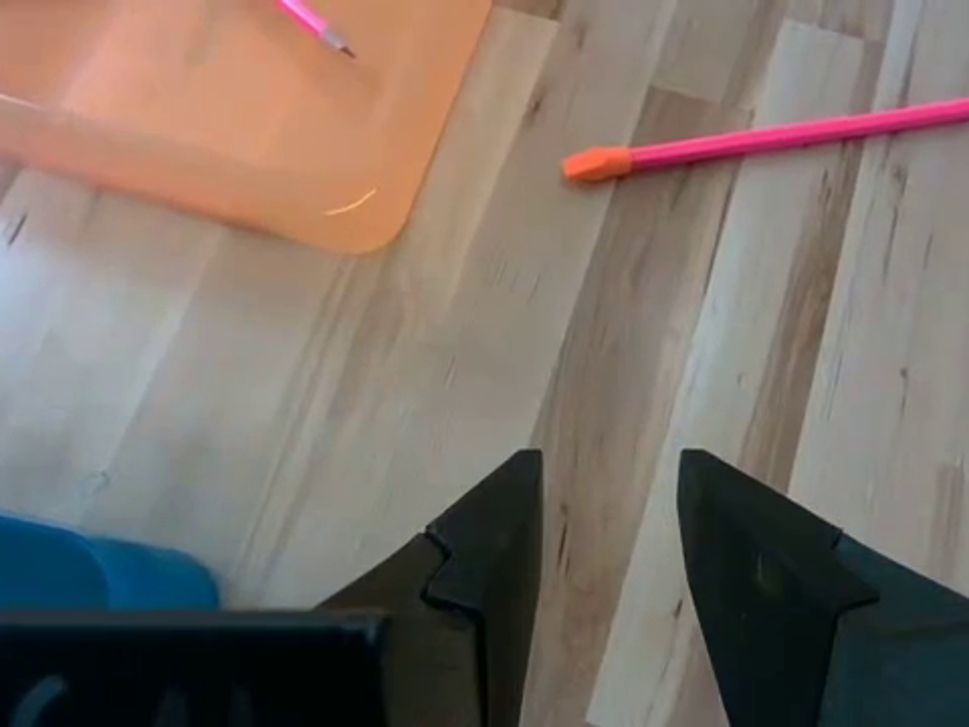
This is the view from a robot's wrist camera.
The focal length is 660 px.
Getting the TCP in line with the thin pink pencil located at (326, 37) takes eleven centimetres left and nine centimetres up.
The approach-axis offset between the TCP and the thin pink pencil located at (326, 37) is twenty centimetres.
